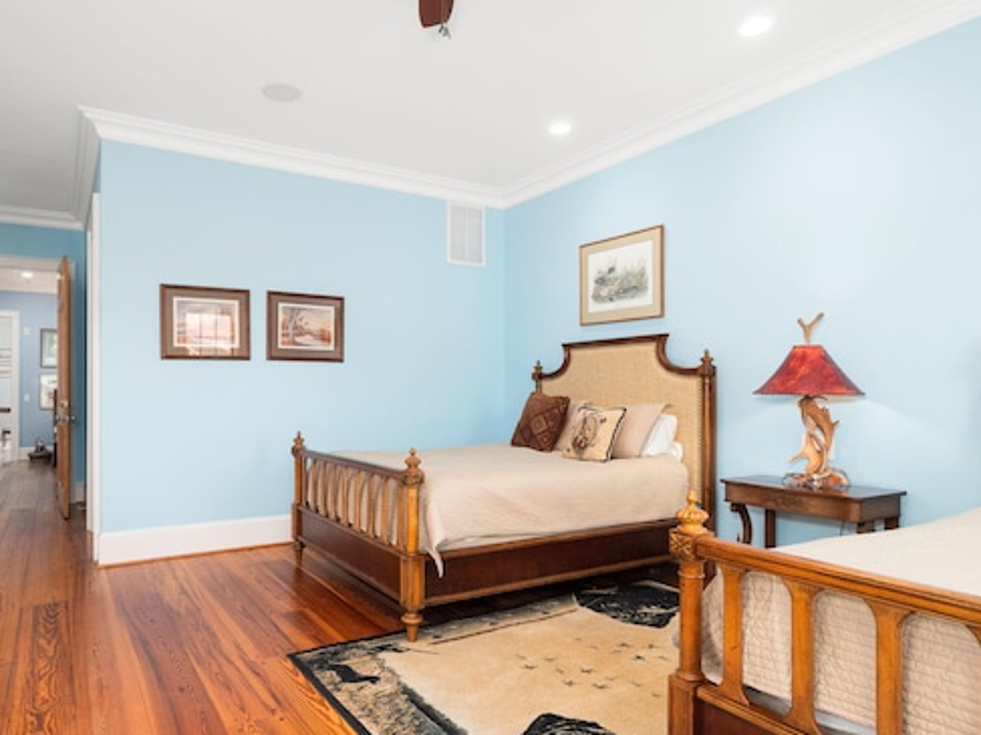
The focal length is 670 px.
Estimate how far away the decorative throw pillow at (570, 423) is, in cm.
436.1
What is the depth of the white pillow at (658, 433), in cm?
398.3
